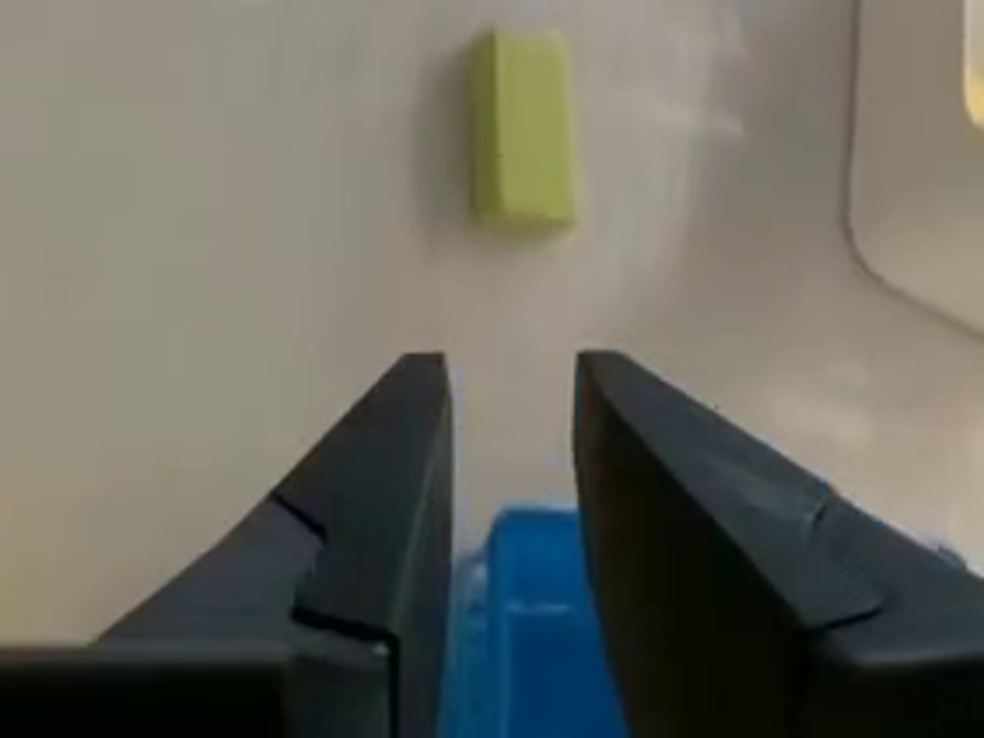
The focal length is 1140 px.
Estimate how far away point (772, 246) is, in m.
0.40
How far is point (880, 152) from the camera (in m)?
0.41
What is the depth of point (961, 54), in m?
0.39
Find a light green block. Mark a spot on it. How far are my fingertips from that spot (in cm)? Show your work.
Where the fingertips would meet: pixel (539, 411), depth ≈ 10.9 cm
Light green block: pixel (523, 85), depth ≈ 34.7 cm
Ahead = object depth − fingertip depth = 34.7 − 10.9 = 23.8 cm
Right of the fingertips ≈ 1.8 cm
Down from the fingertips ≈ -5.9 cm
Total distance = √(ahead² + right² + down²) = √(23.8² + 1.8² + (-5.9)²) = 24.6 cm
